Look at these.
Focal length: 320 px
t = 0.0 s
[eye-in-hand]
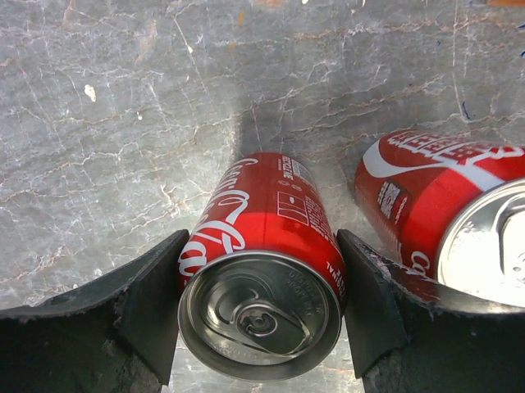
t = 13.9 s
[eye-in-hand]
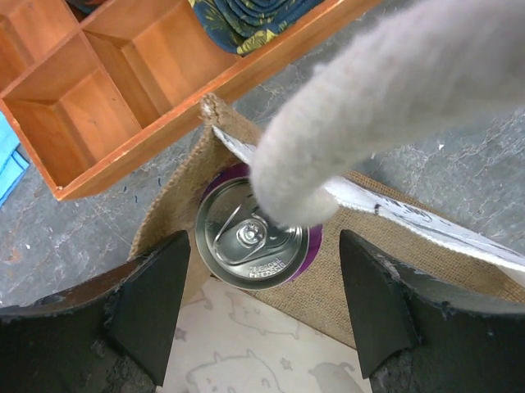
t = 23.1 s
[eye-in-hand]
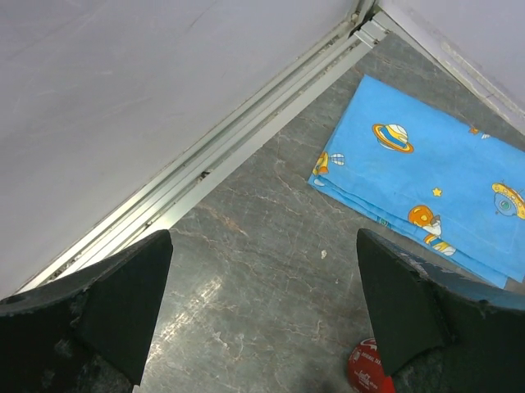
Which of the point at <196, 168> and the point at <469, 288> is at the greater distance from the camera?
point at <196, 168>

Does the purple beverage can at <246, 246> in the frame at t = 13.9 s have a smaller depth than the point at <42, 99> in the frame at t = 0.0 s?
yes

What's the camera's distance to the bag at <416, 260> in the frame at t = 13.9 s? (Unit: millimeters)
244

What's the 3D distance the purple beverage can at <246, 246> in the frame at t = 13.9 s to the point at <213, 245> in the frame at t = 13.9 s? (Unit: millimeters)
16

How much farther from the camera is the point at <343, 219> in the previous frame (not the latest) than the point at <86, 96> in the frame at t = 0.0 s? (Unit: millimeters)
46

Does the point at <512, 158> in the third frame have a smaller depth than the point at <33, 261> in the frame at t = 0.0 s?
no

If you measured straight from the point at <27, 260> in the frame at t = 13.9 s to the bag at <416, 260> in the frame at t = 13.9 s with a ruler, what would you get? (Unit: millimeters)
356

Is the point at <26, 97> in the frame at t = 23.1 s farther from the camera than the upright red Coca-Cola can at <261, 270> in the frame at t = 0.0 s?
yes

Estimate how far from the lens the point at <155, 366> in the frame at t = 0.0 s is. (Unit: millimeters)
93

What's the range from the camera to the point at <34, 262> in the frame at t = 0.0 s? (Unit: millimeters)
241

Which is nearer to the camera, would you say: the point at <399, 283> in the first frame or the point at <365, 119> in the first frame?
point at <399, 283> in the first frame

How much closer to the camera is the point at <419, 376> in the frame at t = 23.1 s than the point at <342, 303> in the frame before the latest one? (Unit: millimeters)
172

